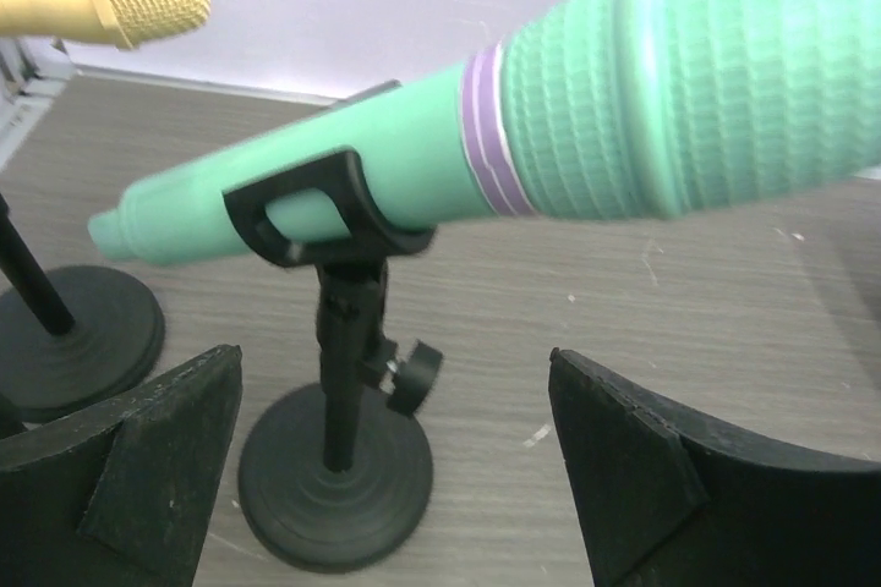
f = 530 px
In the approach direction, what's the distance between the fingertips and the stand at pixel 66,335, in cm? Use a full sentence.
For the fingertips to be even with the stand at pixel 66,335, the arm must advance 10.8 cm.
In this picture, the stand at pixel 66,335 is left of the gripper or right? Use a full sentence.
To line up with the stand at pixel 66,335, the gripper must shift left.
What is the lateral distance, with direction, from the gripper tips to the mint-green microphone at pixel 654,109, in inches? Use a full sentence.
Measured left/right from the fingertips, the mint-green microphone at pixel 654,109 sits 1.6 in right.
